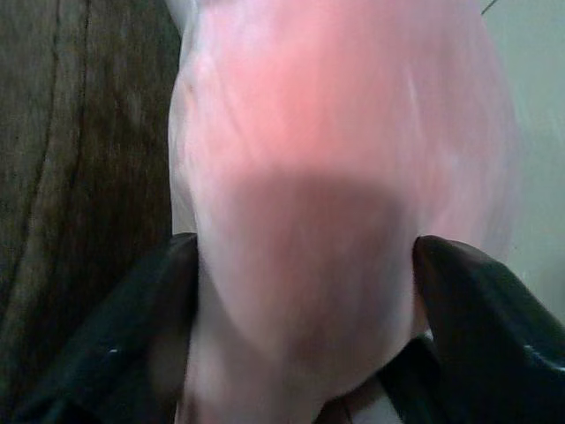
What's the spatial distance between the spot at pixel (184,149) and the spot at pixel (470,267)?
A. 7 centimetres
B. 14 centimetres
A. 7 centimetres
please estimate depth for the spot at pixel (372,307)
A. 14 centimetres
B. 8 centimetres
B. 8 centimetres
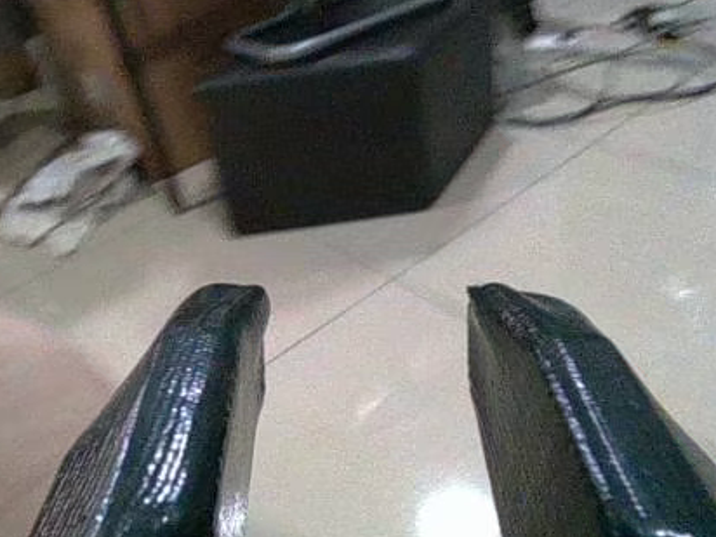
What's the spatial distance between the spot at pixel (110,212) and the spot at pixel (18,466)?
A. 105 centimetres
B. 192 centimetres
C. 57 centimetres
D. 31 centimetres
A. 105 centimetres
please estimate depth for the spot at pixel (125,157)
A. 140 centimetres
B. 73 centimetres
A. 140 centimetres
